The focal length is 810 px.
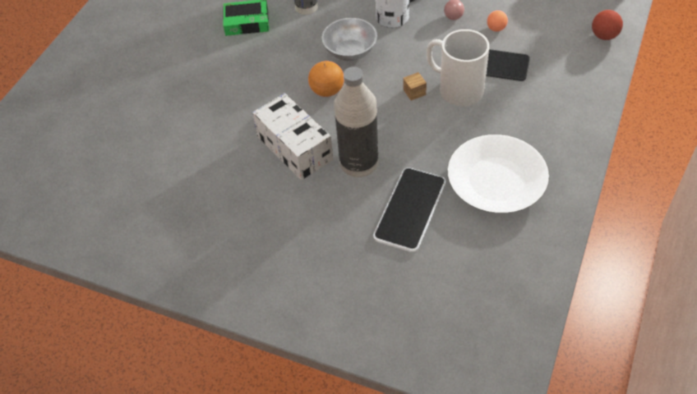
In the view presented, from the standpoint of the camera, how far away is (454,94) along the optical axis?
1.451m

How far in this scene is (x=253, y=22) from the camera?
1.595 meters

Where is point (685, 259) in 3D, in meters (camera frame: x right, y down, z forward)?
(0.719, 0.134, 1.721)

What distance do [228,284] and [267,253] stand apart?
81 mm

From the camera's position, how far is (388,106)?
4.850 ft

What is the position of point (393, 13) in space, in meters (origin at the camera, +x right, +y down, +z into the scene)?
(0.087, -0.357, 1.569)

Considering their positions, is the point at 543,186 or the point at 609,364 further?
the point at 609,364

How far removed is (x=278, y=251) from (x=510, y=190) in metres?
0.397

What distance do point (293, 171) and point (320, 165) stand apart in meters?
0.049

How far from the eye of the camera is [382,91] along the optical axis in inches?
59.11

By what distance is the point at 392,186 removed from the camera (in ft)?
4.484

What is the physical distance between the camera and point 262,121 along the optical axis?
1.384m

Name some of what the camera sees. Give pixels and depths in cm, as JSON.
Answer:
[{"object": "bottle", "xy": [356, 125], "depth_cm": 127.8}, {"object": "phone", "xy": [409, 209], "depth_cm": 132.6}, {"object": "plate", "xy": [498, 173], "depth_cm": 136.7}, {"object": "block", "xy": [414, 86], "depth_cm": 146.1}]

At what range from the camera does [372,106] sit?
127.1 centimetres

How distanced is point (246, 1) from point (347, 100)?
498mm

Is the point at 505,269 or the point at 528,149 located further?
the point at 528,149

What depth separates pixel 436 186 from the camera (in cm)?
135.2

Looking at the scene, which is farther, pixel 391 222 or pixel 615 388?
pixel 615 388
